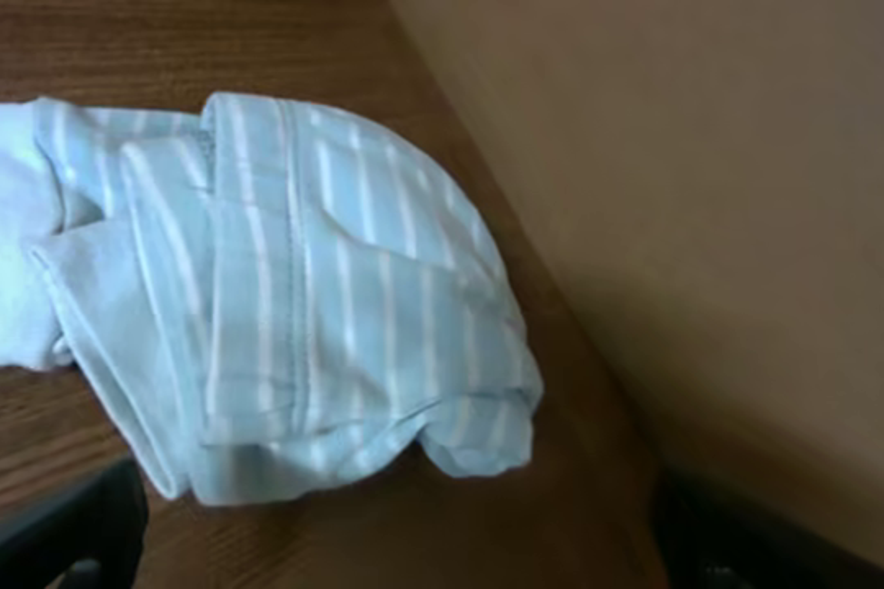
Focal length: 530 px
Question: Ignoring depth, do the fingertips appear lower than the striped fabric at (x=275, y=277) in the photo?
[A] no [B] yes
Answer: B

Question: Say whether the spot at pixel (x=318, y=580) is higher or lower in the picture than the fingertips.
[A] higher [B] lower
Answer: B

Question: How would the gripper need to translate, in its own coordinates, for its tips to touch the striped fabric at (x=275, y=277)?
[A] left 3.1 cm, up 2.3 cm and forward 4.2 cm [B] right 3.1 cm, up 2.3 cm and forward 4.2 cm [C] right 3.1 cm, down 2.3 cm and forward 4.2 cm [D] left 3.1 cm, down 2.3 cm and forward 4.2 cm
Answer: A

